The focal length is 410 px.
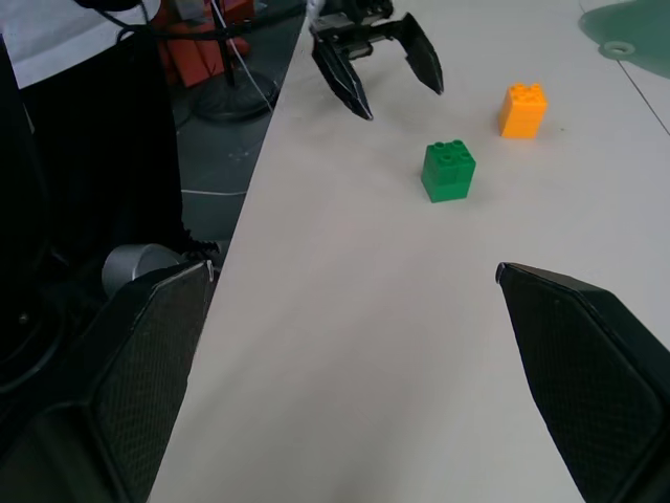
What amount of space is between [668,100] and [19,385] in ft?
2.082

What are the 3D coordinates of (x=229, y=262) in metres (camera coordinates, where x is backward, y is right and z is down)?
(-0.316, -0.076, 0.009)

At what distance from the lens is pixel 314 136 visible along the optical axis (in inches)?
16.07

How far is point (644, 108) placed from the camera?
402 millimetres

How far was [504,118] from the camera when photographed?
1.242ft

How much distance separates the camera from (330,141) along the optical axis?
0.399 meters

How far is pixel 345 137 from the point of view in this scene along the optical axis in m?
0.401

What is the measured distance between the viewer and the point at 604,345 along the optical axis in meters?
0.064

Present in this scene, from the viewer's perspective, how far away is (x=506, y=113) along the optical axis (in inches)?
14.65

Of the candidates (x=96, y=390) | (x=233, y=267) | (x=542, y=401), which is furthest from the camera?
(x=233, y=267)

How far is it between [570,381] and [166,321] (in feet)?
0.239

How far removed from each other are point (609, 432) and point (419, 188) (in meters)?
0.301

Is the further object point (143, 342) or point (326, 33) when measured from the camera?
point (326, 33)

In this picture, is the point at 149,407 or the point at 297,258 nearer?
the point at 149,407

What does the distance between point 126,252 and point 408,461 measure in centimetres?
36.7

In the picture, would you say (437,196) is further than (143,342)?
Yes

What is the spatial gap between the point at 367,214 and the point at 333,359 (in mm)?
130

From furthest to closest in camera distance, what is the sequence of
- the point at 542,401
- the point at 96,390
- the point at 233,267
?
the point at 233,267
the point at 542,401
the point at 96,390

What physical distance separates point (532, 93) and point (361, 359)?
277 mm

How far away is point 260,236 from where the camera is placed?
33.2 cm

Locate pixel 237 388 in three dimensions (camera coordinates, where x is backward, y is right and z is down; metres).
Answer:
(-0.248, -0.055, 0.082)

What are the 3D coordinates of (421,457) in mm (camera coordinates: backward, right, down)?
(-211, 48, 106)

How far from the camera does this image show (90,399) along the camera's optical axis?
0.174 ft
